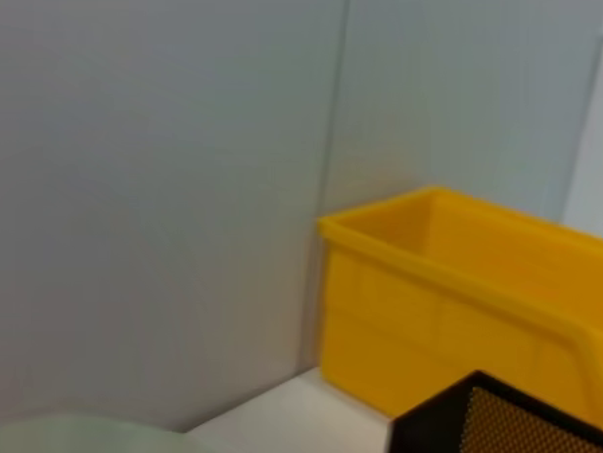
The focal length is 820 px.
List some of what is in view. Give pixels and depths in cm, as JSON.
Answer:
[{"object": "trash can", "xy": [516, 303], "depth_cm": 44.6}]

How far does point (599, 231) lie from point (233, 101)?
21.34 inches

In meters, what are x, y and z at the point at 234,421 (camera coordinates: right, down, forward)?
(-0.042, 0.121, 0.513)

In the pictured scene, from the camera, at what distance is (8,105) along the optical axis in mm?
351

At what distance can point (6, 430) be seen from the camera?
0.39 m

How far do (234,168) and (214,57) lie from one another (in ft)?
0.22

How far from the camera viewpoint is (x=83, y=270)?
1.342 ft

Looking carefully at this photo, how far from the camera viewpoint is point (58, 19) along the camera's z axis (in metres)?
0.35

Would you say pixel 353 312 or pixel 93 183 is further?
pixel 353 312

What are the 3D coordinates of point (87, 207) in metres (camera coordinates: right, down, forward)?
(-0.104, -0.009, 0.398)

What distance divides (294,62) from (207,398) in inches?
8.36

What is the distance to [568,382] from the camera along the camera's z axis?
435 millimetres

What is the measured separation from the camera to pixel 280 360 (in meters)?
0.55

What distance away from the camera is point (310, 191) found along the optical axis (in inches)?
20.55

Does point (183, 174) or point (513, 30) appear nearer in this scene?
point (183, 174)

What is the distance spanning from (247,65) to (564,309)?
11.10 inches

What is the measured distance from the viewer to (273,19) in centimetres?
44.9

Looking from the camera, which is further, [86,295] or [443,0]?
[443,0]
